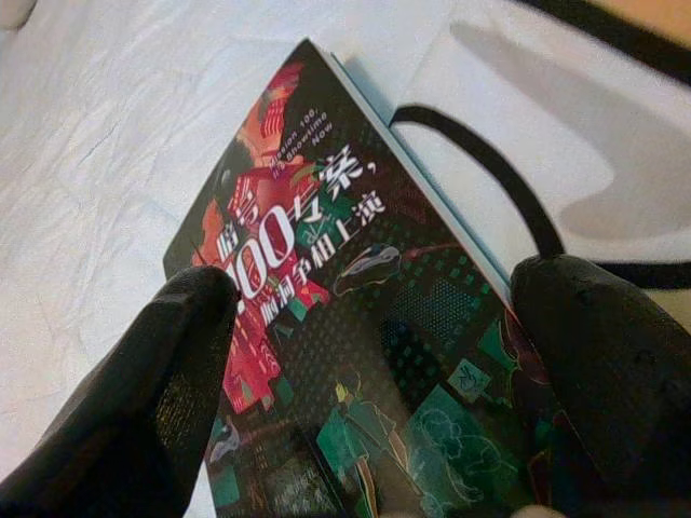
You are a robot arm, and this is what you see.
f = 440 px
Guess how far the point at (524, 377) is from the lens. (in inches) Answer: It's about 3.7 inches away.
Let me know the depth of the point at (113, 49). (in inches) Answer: Approximately 16.4 inches.
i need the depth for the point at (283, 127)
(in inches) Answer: Its depth is about 6.7 inches.
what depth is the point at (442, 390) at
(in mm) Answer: 105 millimetres from the camera.
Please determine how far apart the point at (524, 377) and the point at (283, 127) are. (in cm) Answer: Close to 12.6 centimetres.
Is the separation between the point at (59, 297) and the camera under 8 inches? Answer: no
